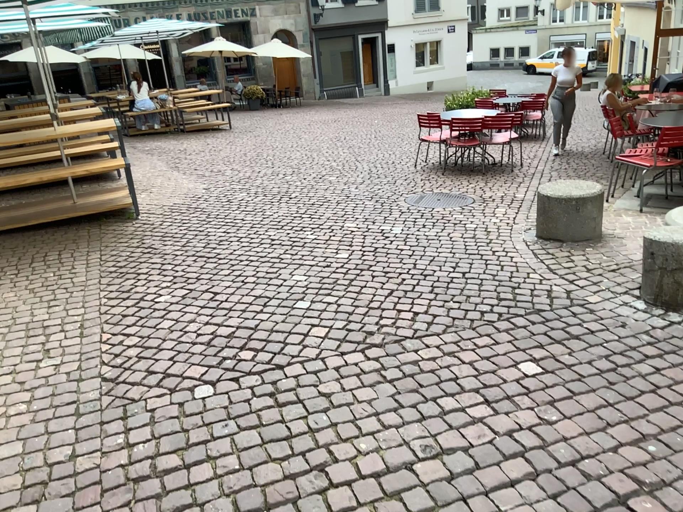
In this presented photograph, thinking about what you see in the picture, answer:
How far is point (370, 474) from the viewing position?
6.72 feet

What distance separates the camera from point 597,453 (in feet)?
6.86

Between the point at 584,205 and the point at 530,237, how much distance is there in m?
0.49

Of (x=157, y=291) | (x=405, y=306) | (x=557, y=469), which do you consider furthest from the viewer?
(x=157, y=291)

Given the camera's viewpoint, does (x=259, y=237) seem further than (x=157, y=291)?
Yes

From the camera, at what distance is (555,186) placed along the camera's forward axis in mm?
4574

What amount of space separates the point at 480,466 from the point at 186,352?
1660 millimetres

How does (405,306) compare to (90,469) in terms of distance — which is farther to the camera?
(405,306)

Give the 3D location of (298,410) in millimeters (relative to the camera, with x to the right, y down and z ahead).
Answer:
(-160, 671, 2457)

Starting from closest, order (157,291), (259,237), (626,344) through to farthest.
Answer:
(626,344)
(157,291)
(259,237)

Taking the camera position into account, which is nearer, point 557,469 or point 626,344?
point 557,469

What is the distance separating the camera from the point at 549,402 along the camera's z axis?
2.41 metres

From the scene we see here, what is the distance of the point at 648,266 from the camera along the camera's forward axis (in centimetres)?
323

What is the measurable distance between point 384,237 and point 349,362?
2.15m

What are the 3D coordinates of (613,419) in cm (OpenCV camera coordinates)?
(112, 66, 229)

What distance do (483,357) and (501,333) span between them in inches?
11.9

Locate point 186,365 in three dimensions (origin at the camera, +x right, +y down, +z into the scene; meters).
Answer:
(-0.76, 0.56, 2.89)

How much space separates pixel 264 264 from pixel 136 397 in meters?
1.80

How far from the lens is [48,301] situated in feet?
12.5

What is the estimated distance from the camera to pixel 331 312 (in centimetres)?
340

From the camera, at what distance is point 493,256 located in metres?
4.27

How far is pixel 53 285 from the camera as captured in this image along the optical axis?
4.12 meters

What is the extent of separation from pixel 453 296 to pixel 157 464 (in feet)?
6.78
